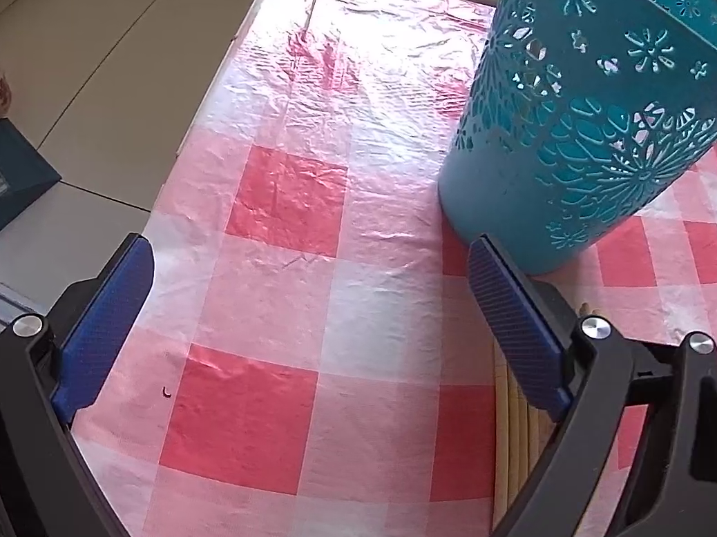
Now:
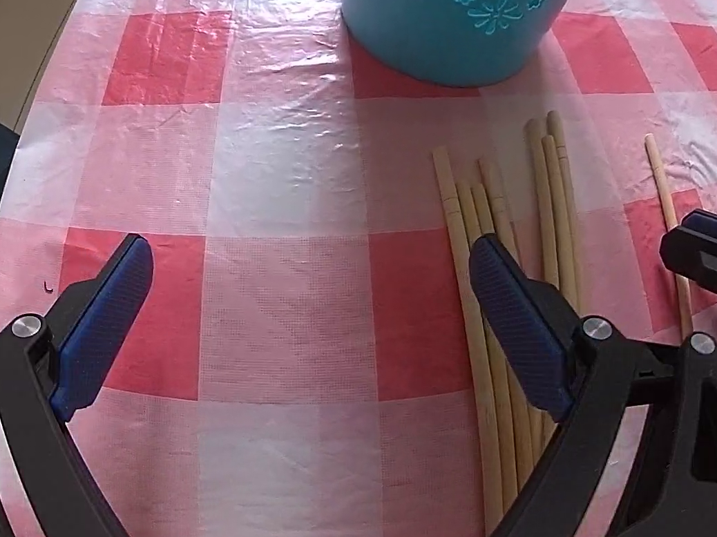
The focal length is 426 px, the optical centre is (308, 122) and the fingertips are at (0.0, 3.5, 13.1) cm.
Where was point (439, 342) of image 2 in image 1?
[477, 465]
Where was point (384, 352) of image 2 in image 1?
[438, 469]
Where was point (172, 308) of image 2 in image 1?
[284, 425]
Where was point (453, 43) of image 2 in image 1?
[526, 246]
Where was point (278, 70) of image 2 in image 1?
[385, 238]
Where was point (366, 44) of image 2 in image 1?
[455, 226]
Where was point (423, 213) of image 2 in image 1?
[480, 373]
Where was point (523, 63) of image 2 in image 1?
[568, 260]
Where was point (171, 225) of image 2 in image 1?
[289, 358]
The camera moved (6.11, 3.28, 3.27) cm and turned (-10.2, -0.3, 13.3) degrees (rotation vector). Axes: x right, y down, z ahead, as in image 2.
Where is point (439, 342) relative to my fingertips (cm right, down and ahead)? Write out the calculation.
Same point in image 1: (477, 465)
Lens distortion: too large to triangulate
Depth ≈ 11.8 cm
Right of the camera ≈ 4.2 cm
Down from the camera ≈ 7.0 cm
From the fingertips = (right, down, depth) - fingertips = (4.2, 7.0, 11.8) - (0.0, 3.5, 13.1) = (4.2, 3.5, -1.3) cm
Between the fingers? no
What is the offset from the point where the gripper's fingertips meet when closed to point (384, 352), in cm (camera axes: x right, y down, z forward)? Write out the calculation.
Same point in image 1: (438, 469)
Lens distortion: too large to triangulate
Depth ≈ 11.7 cm
Right of the camera ≈ 2.4 cm
Down from the camera ≈ 7.2 cm
From the fingertips = (right, down, depth) - fingertips = (2.4, 7.2, 11.7) - (0.0, 3.5, 13.1) = (2.4, 3.7, -1.4) cm
Between the fingers? no
